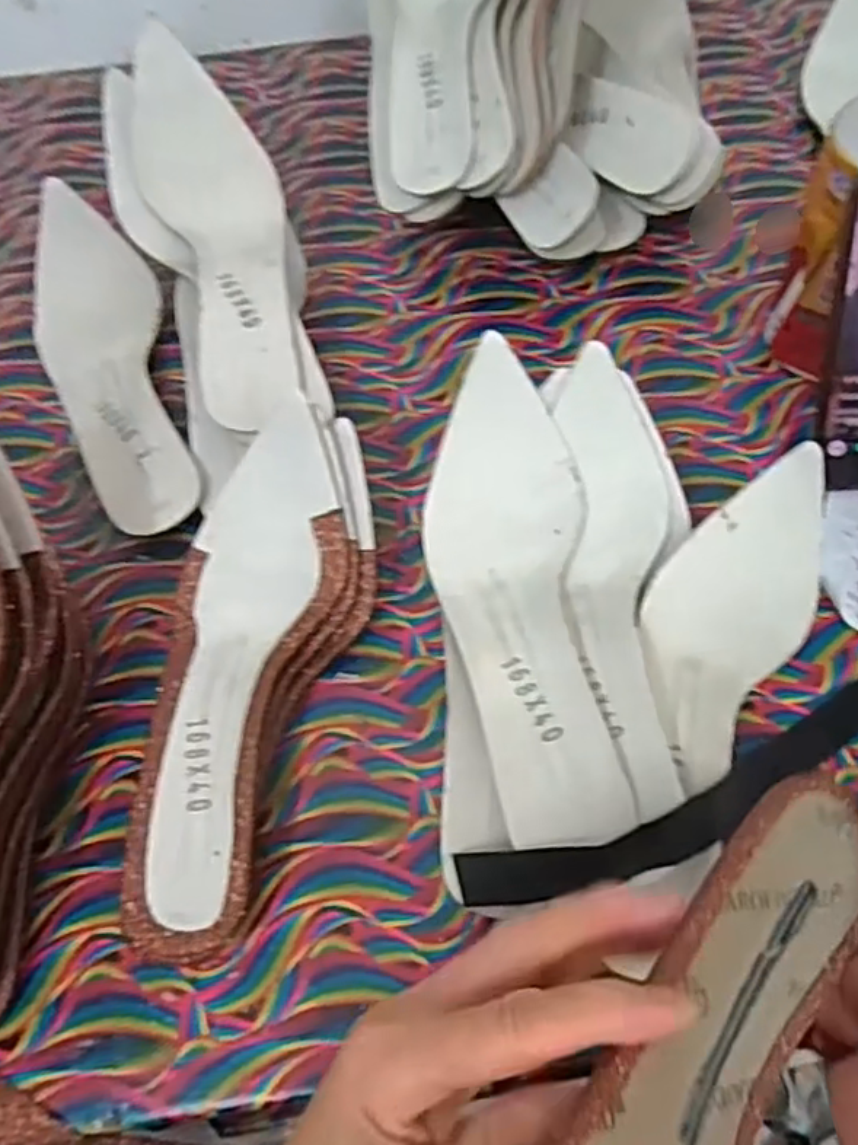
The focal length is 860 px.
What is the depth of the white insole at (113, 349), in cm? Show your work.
Edge pixels: (67, 184), (142, 537)
Actual size ≈ 21.5 cm
Apparent size = √((142 - 67)² + (537 - 184)²) = 361 px
Depth = focal length × actual size / apparent size = 860 × 21.5 / 361 = 51.2 cm
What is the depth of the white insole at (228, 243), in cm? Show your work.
Edge pixels: (148, 23), (269, 417)
Actual size ≈ 23.8 cm
Apparent size = √((269 - 148)² + (417 - 23)²) = 412 px
Depth = focal length × actual size / apparent size = 860 × 23.8 / 412 = 49.7 cm
